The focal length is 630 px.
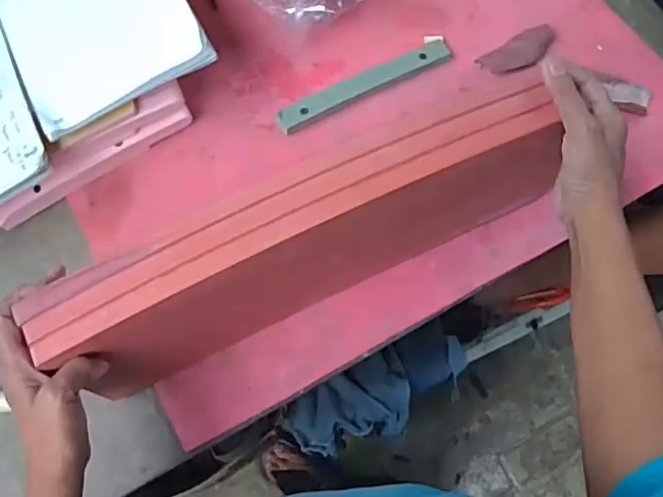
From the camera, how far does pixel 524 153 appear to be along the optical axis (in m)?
0.495

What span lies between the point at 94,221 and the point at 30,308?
6.64 inches

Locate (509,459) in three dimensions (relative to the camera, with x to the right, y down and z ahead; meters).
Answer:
(0.364, 0.418, 1.181)

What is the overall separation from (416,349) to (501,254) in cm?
24.8

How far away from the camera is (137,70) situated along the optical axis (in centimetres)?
46.6

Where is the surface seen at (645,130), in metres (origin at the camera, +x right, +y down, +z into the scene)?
(0.316, -0.130, 0.574)

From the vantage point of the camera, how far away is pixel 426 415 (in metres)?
1.170

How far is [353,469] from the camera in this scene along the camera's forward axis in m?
1.145

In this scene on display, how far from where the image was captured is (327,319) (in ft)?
1.688

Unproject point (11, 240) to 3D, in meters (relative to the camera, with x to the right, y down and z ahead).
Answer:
(-0.300, -0.016, 0.535)

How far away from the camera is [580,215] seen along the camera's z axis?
1.324 ft

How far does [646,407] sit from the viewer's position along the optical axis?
1.100ft

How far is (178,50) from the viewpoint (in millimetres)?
468

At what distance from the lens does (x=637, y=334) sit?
0.355 metres
